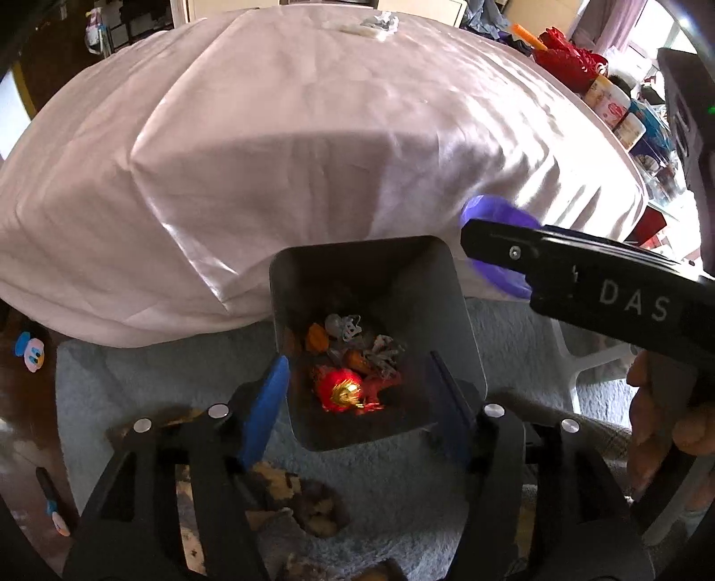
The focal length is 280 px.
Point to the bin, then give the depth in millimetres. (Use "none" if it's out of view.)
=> x=286, y=286, 277 millimetres
